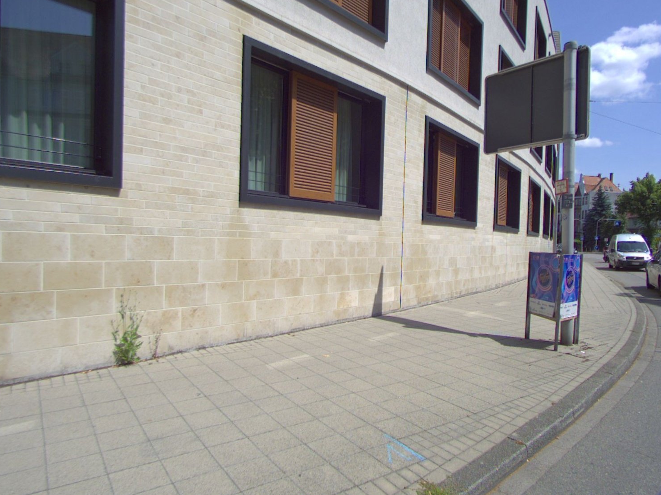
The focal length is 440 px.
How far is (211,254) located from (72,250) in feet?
4.99

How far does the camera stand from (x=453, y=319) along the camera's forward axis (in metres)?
7.56

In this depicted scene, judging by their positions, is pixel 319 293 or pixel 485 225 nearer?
pixel 319 293

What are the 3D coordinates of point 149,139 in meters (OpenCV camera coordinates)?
(-1.99, -1.14, 4.89)

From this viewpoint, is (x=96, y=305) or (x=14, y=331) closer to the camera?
(x=14, y=331)

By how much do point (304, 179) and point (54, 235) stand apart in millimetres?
3480

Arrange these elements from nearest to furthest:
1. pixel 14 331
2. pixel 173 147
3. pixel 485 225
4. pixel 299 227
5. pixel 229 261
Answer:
1. pixel 14 331
2. pixel 173 147
3. pixel 229 261
4. pixel 299 227
5. pixel 485 225

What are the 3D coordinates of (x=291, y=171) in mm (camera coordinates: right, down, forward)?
(-584, -1100, 6596)

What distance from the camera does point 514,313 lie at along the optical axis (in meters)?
8.38

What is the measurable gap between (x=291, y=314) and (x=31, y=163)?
3.57 meters

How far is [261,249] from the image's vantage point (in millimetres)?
6029

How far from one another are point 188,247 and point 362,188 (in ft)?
12.2

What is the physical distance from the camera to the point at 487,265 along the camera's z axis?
12083mm

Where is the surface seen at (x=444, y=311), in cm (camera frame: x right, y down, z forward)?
(216, 117, 833)

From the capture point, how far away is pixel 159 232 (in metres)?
5.03

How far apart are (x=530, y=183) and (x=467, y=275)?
8230 mm

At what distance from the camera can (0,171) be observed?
3946mm

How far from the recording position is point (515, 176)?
14.9 m

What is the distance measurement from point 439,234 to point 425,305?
1.60 meters

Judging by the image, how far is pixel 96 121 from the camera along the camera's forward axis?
15.7 ft

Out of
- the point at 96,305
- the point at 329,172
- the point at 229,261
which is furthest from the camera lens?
the point at 329,172

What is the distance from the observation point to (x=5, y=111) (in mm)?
4514

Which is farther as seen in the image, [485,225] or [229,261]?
[485,225]
